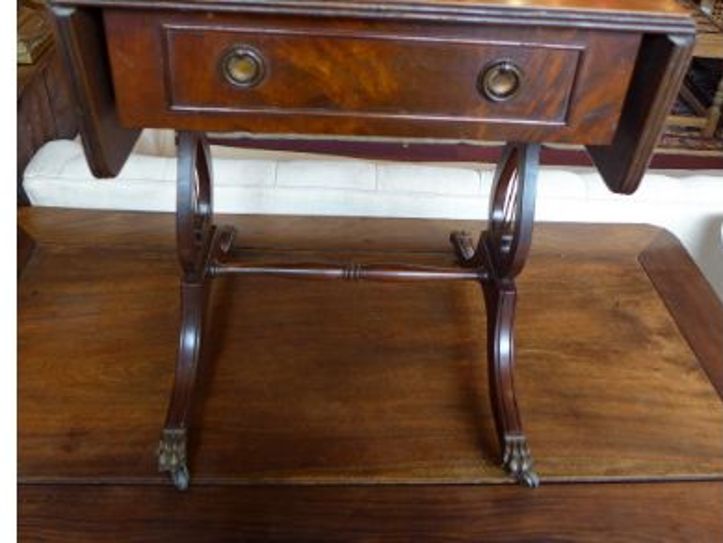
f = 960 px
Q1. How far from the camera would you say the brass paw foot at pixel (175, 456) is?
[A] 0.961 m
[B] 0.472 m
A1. [A]

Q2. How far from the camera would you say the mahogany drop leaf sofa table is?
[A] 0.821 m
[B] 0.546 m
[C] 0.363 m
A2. [A]

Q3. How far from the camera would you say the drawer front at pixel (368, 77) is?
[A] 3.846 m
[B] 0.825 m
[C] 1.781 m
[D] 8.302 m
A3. [B]

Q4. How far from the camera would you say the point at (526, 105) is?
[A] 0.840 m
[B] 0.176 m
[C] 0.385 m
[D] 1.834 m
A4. [A]

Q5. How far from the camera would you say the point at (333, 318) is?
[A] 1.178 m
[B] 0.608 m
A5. [A]

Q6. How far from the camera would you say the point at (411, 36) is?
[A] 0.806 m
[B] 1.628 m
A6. [A]

